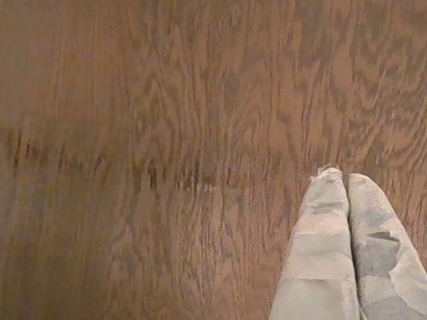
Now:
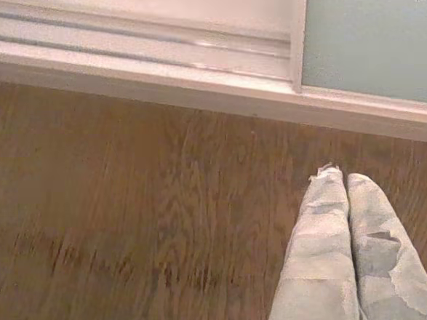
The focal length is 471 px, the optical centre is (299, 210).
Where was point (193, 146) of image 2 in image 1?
[172, 4]
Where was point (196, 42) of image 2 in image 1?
out of view
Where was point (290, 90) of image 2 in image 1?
out of view
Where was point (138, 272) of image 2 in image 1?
[116, 170]
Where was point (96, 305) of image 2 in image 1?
[72, 210]
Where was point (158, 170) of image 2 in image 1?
[129, 39]
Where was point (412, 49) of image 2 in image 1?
out of view
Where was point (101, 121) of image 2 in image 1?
out of view
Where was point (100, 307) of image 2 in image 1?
[77, 211]
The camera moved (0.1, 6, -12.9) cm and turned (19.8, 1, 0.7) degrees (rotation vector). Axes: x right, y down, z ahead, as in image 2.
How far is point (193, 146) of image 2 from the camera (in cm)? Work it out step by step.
In image 1: (172, 4)
Lens distortion: small
Without the rotation = (172, 4) rotated by (-19.8, -1, -0.7) degrees = (172, 179)
Shift in y = 179 − 146 = 33 px
Pixels from centre = 179 − 210 = -31 px
Depth = (focal length × move down − pixels from centre × move ahead) / shift = (471 × 6 − (-31) × (-12.9)) / 33 = (2826 − 399.9) / 33 = 2426.1 / 33 = 73.5 cm
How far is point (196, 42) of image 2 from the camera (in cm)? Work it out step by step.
In image 1: out of view, so can't triangulate
Depth ≈ 71.7 cm
